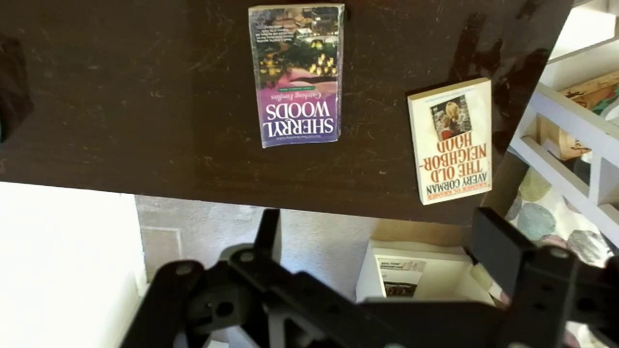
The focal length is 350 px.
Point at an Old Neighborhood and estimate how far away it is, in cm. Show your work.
Location: (450, 145)
Endpoints: (413, 146), (492, 137)
Size in pixels = sqrt((492 - 413)^2 + (146 - 137)^2) = 80 px
True size ≈ 11.1 cm
Depth = focal length * true size / size in pixels = 350 * 11.1 / 80 = 48.6 cm
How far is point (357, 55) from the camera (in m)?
0.463
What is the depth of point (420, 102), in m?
0.481
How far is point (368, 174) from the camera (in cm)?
55.4
